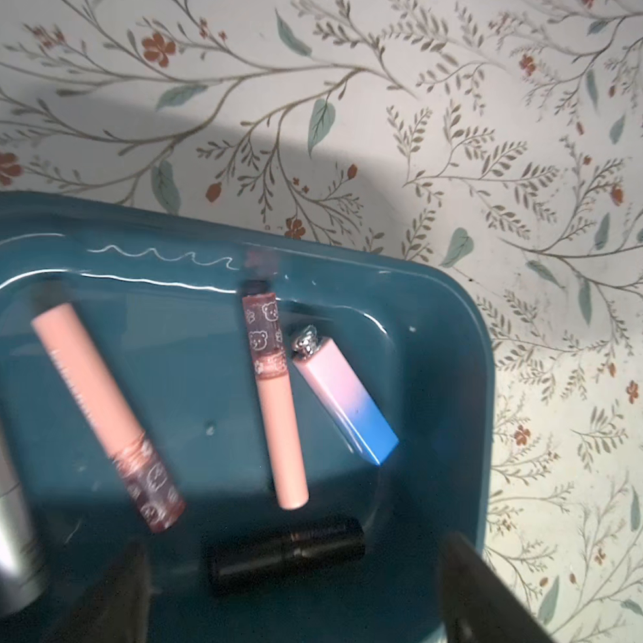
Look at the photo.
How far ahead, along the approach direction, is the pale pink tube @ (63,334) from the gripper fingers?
0.092 metres
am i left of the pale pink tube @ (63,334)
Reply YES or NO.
NO
